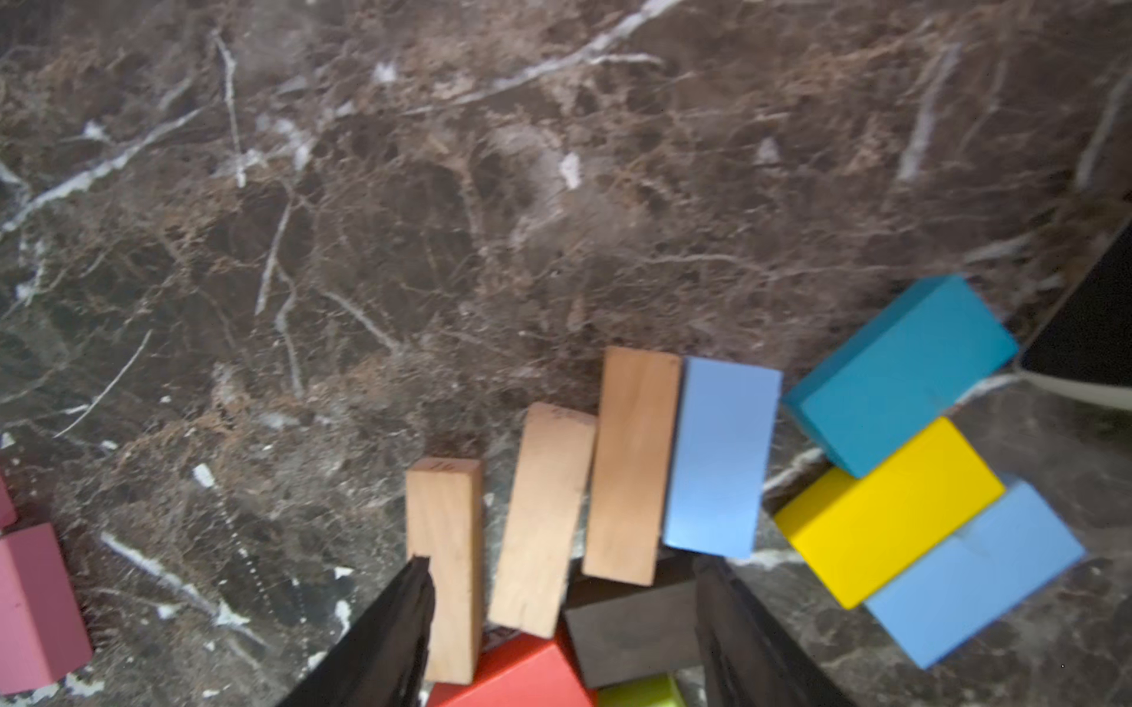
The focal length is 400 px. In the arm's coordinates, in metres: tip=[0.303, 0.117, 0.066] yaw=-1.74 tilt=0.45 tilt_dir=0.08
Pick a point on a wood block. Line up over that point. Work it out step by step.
Wood block: pixel (556, 450)
Going straight down, the gripper lands at: (578, 507)
Offset right in the picture ≈ -0.008 m
Offset up in the picture ≈ 0.019 m
Picture right, in the arm's axes = (cos(yaw), sin(yaw)) = (cos(-1.74), sin(-1.74)) = (-0.168, -0.986)
Picture up, in the arm's axes = (-sin(yaw), cos(yaw)) = (0.986, -0.168)
Move = offset right · picture right + offset up · picture up = -0.008 · (-0.168, -0.986) + 0.019 · (0.986, -0.168) = (0.020, 0.005) m
New position = tip + move = (0.303, 0.117) + (0.020, 0.005) = (0.323, 0.122) m
Distance to move = √(0.020² + 0.005²) = 0.021 m
Lined up already (within 0.02 m)? 0.021 ≥ 0.02, so no
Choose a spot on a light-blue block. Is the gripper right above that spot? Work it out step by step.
Light-blue block: pixel (729, 396)
Going straight down, the gripper lands at: (578, 507)
Offset right in the picture ≈ 0.048 m
Offset up in the picture ≈ 0.038 m
Picture right, in the arm's axes = (cos(yaw), sin(yaw)) = (cos(-1.74), sin(-1.74)) = (-0.168, -0.986)
Picture up, in the arm's axes = (-sin(yaw), cos(yaw)) = (0.986, -0.168)
Move = offset right · picture right + offset up · picture up = 0.048 · (-0.168, -0.986) + 0.038 · (0.986, -0.168) = (0.029, -0.054) m
New position = tip + move = (0.303, 0.117) + (0.029, -0.054) = (0.332, 0.063) m
Distance to move = √(0.029² + (-0.054)²) = 0.061 m
Lined up (within 0.02 m)? 0.061 ≥ 0.02, so no
